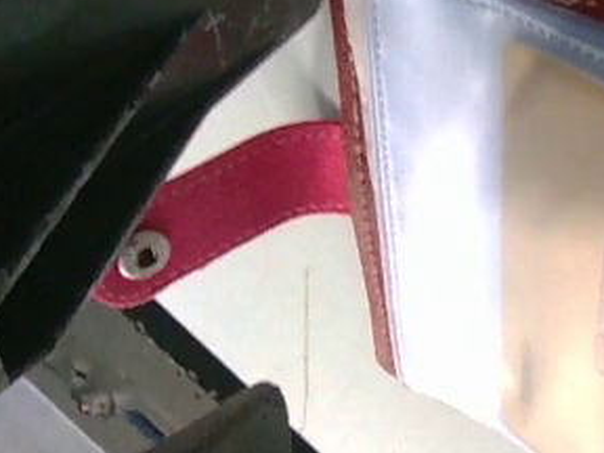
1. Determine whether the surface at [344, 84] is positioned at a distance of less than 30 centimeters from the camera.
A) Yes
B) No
A
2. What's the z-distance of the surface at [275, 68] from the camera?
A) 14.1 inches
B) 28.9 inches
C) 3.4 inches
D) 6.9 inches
D
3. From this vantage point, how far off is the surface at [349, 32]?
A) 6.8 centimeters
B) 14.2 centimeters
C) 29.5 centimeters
B
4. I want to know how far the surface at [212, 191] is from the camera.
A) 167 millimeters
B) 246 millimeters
A
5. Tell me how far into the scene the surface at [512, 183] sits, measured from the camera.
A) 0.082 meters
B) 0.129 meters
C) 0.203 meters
B
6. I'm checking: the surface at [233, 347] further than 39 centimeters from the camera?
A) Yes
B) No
B
